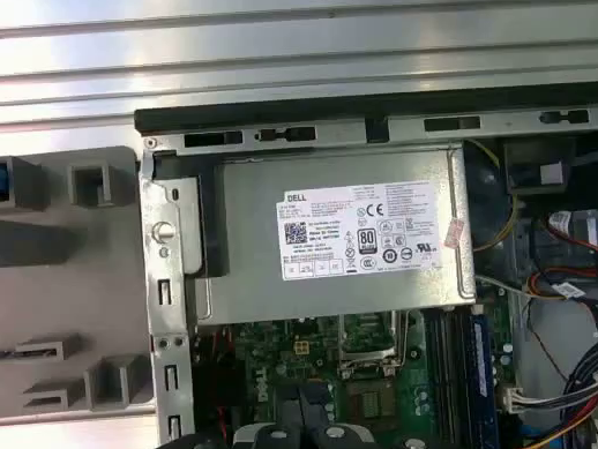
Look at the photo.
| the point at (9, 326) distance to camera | 34.7cm. |
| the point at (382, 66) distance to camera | 39.2cm. |
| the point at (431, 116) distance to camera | 21.8cm. |
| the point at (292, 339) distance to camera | 35.6cm. |
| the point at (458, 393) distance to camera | 36.1cm. |
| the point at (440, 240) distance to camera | 22.5cm. |
